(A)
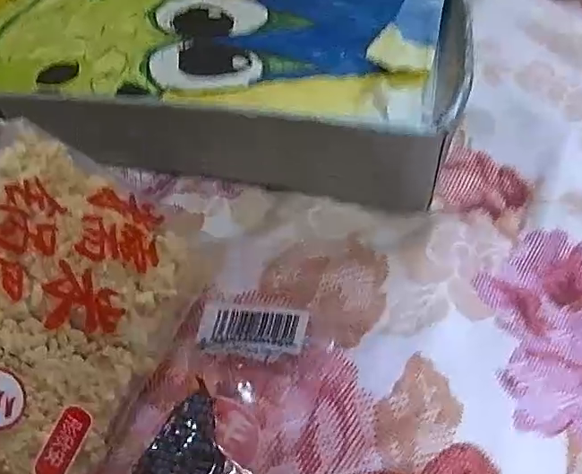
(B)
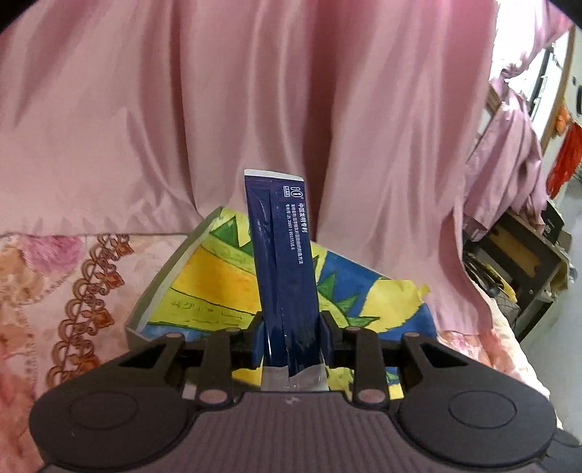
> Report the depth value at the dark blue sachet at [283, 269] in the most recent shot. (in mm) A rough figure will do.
150
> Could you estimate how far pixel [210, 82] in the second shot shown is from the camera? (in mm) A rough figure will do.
298
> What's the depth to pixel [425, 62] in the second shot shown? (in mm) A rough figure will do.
350
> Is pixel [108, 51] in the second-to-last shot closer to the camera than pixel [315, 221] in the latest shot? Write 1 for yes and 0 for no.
1
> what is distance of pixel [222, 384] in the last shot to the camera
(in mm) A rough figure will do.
64
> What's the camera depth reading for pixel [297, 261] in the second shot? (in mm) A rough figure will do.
154
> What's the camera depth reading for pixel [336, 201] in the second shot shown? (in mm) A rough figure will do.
435
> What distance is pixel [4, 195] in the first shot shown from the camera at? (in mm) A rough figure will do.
174
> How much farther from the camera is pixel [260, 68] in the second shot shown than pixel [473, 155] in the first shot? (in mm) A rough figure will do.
63
